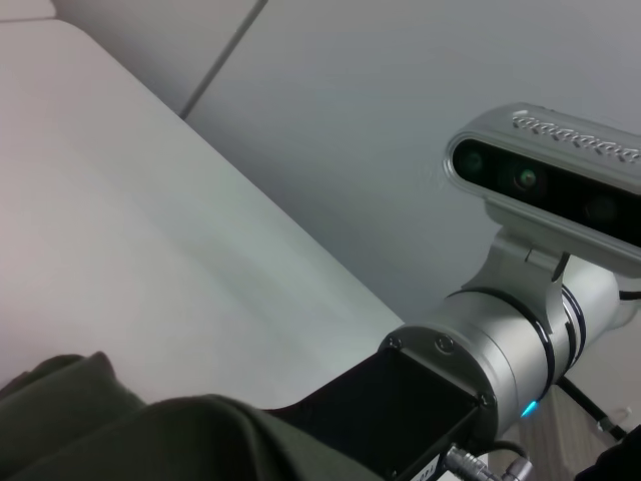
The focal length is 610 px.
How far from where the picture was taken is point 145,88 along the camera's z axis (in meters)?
0.642

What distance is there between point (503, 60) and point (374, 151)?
0.501 ft

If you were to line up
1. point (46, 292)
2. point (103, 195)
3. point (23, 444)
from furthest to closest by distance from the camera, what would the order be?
point (103, 195) > point (46, 292) > point (23, 444)

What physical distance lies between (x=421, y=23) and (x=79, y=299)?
1.326 feet

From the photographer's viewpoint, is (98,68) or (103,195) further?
(98,68)

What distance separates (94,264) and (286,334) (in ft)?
0.537

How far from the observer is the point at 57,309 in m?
0.371

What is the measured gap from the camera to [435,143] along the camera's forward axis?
0.629 m

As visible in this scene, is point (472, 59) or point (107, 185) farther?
point (472, 59)

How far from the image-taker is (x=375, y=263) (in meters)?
0.693

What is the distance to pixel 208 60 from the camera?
65.4cm

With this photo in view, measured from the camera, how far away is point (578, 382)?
2.552 m

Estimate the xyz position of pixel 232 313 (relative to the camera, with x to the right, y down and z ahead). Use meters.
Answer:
(-0.063, 0.054, 0.476)

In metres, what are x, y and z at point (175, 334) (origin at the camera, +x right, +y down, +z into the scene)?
(-0.095, 0.062, 0.421)

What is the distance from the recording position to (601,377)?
99.08 inches

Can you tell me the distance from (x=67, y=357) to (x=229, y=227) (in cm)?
23.7

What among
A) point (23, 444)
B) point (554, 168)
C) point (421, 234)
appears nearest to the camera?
point (554, 168)

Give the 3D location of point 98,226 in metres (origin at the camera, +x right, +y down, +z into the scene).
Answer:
(-0.156, -0.013, 0.446)

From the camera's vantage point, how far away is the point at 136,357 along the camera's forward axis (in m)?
0.385

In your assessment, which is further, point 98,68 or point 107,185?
point 98,68

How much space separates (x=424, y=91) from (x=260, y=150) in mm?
188

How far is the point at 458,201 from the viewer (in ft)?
2.120

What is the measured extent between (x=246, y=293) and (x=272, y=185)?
0.703ft
